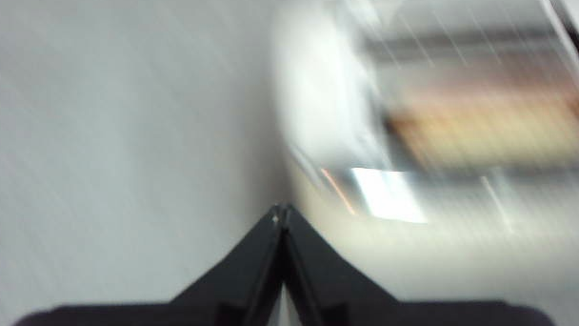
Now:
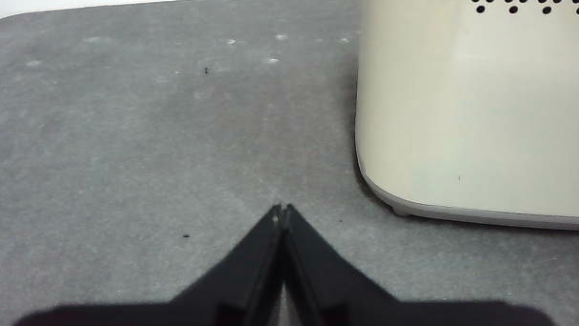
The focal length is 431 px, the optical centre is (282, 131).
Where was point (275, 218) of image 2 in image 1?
on the gripper
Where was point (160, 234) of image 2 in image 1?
hidden
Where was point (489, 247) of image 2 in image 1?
hidden
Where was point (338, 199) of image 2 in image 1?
hidden
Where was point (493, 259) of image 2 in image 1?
hidden
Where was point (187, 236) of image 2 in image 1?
hidden
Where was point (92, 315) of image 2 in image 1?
on the gripper
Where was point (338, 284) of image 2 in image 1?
on the gripper
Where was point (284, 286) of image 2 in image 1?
on the gripper
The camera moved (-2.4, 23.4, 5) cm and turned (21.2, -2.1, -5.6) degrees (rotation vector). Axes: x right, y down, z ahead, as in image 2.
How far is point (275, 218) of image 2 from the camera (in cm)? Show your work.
Same point in image 1: it moves with the camera, so can't triangulate
Depth ≈ 11.8 cm
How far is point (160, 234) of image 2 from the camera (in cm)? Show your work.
Same point in image 1: hidden, so can't triangulate
Depth ≈ 27.8 cm
